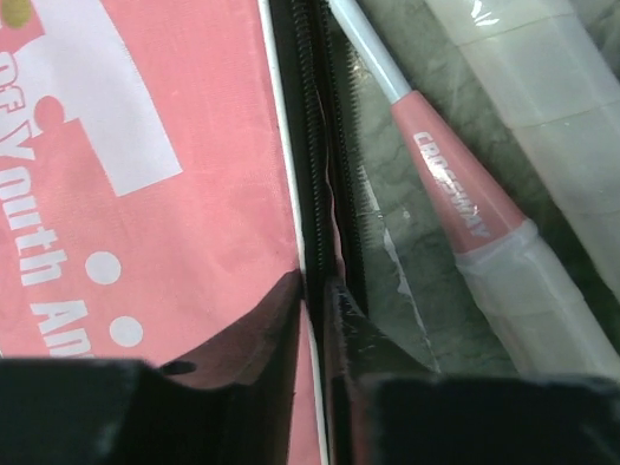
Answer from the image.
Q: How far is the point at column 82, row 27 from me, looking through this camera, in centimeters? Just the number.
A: 14.7
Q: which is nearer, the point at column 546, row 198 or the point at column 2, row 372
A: point at column 2, row 372
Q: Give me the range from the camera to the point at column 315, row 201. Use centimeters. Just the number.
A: 13.3
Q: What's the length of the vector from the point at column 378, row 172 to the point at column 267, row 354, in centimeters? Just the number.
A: 7.4
